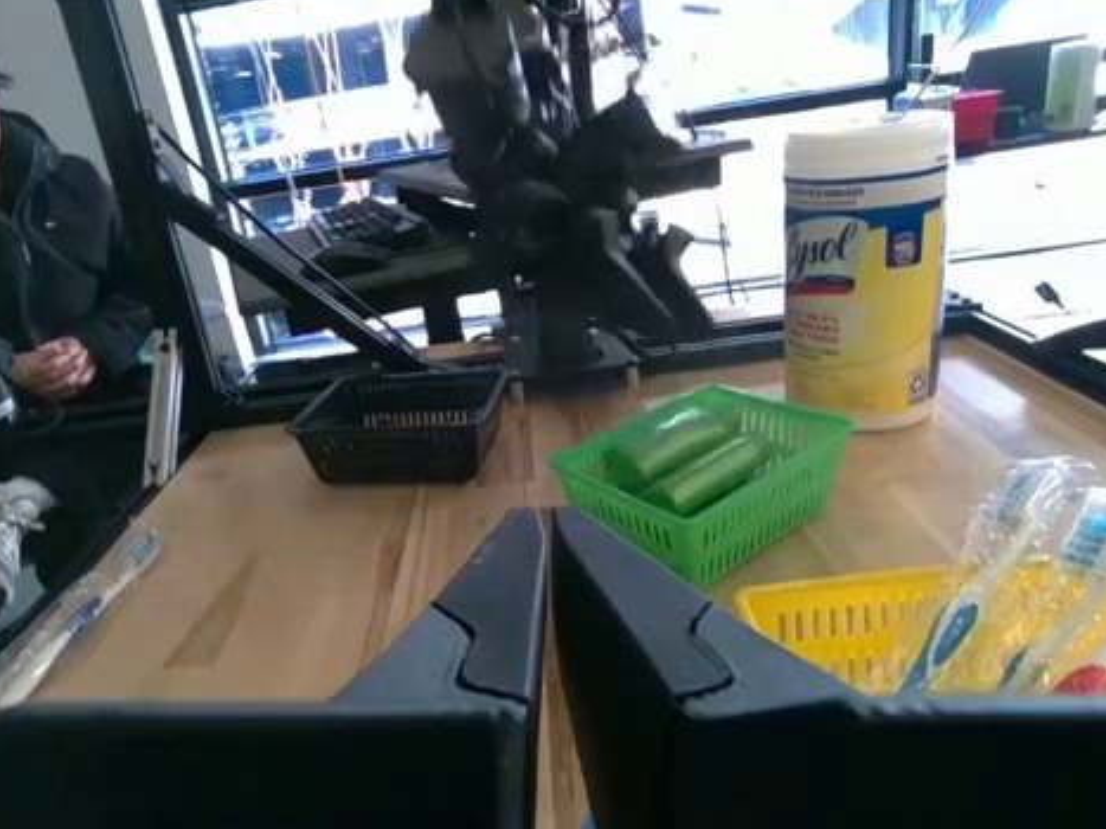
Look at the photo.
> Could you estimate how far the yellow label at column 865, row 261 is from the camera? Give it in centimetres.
50.3
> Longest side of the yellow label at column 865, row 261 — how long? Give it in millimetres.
139
